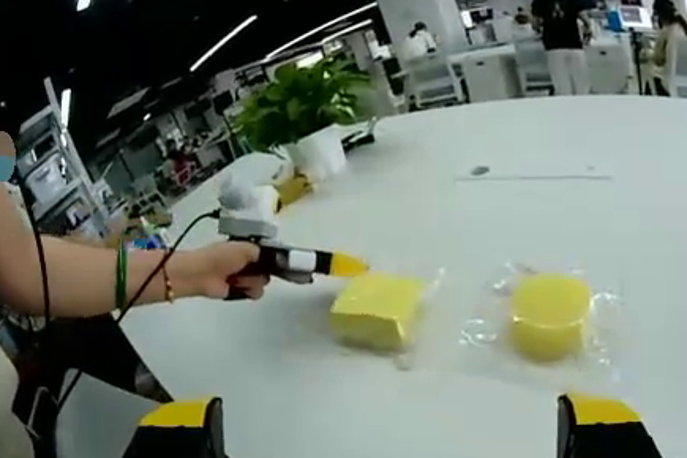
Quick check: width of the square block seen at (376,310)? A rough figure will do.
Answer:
about 89 mm
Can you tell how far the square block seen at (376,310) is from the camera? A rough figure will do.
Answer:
about 332 mm
